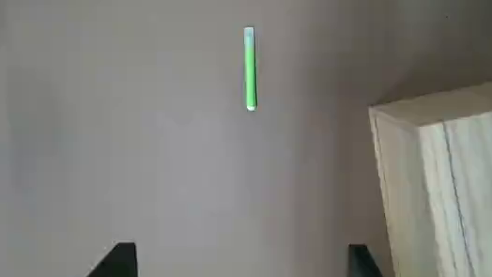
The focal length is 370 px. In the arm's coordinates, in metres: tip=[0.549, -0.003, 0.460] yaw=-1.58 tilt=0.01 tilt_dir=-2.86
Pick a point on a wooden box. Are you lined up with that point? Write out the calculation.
Wooden box: pixel (469, 157)
Going straight down, the gripper lands at: (262, 124)
Error right in the picture ≈ 0.239 m
Error up in the picture ≈ -0.015 m
Picture right, in the arm's axes = (cos(yaw), sin(yaw)) = (cos(-1.58), sin(-1.58)) = (-0.009, -1.000)
Picture up, in the arm's axes = (-sin(yaw), cos(yaw)) = (1.000, -0.009)
Move = error right * picture right + error up * picture up = 0.239 * (-0.009, -1.000) + (-0.015) * (1.000, -0.009) = (-0.017, -0.239) m
Goal = tip + move = (0.549, -0.003) + (-0.017, -0.239) = (0.532, -0.242) m
Length of the move = sqrt((-0.017)^2 + (-0.239)^2) = 0.240 m
Lined up (within 0.02 m)? 0.240 >= 0.02, so no
